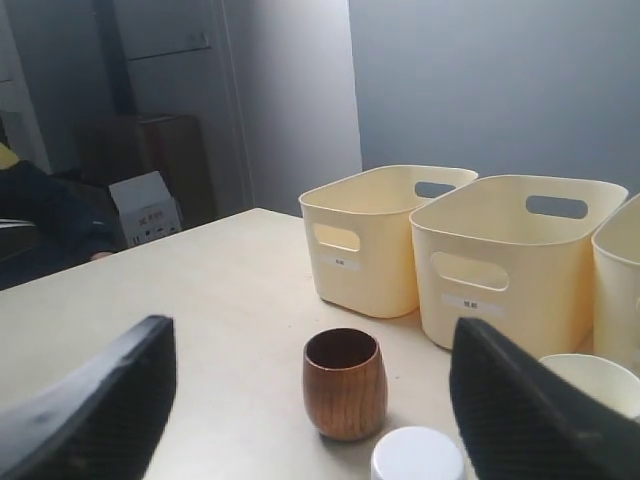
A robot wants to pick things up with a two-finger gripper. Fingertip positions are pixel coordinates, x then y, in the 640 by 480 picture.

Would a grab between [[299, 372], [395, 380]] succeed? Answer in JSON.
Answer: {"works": true}

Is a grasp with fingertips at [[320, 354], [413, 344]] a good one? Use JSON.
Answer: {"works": false, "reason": "slips"}

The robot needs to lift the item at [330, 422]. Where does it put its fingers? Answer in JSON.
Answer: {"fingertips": [[292, 383], [394, 373]]}

